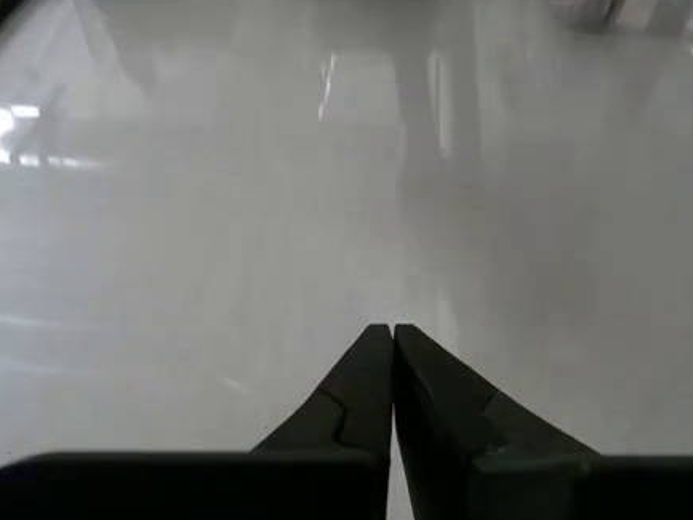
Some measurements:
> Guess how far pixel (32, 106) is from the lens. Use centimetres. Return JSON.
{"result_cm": 41.5}
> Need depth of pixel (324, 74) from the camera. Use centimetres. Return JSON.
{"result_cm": 41.6}
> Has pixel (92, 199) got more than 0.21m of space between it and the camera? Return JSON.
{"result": true}
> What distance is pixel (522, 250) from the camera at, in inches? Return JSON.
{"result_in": 12.2}
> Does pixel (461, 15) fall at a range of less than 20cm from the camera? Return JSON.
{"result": false}
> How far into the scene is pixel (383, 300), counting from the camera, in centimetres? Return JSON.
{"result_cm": 29.6}
